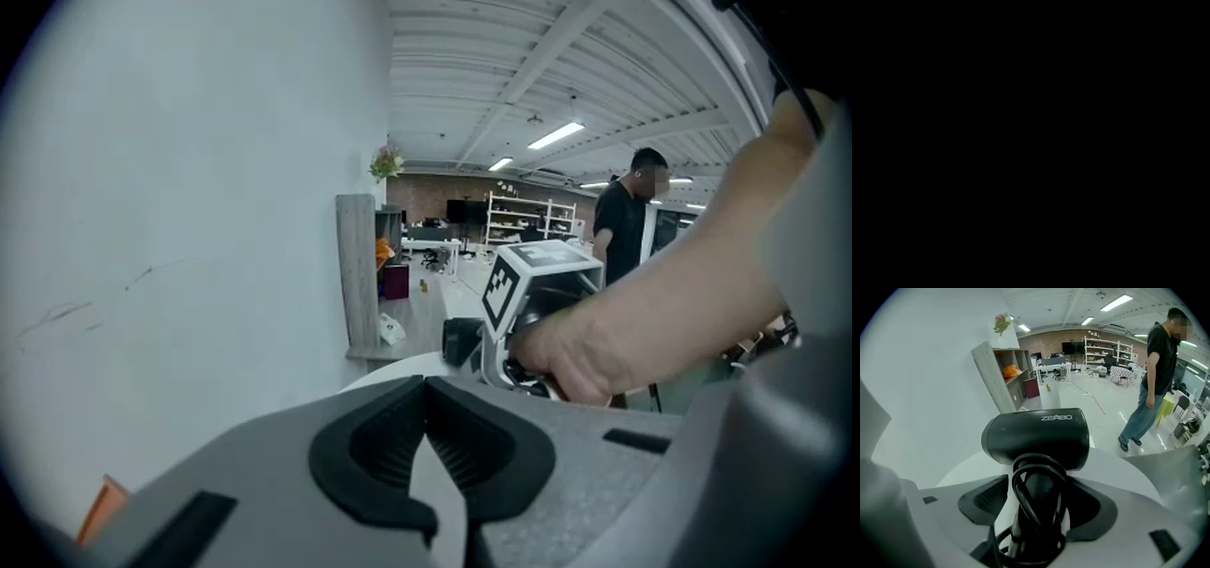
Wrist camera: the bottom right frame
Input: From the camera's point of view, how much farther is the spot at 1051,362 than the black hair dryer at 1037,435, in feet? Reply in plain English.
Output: Subtracting the depth of the black hair dryer at 1037,435 from that of the spot at 1051,362 gives 7.8 ft.
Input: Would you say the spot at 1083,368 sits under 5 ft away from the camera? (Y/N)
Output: N
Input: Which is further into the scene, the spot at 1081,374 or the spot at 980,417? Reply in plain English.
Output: Of the spot at 1081,374 and the spot at 980,417, the one sitting further away is the spot at 1081,374.
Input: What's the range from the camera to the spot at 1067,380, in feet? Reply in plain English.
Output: From the look of it, the spot at 1067,380 is 10.4 ft from the camera.
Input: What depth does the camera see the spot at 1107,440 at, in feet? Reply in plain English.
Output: From the viewpoint of this photo, the spot at 1107,440 is 3.8 ft away.
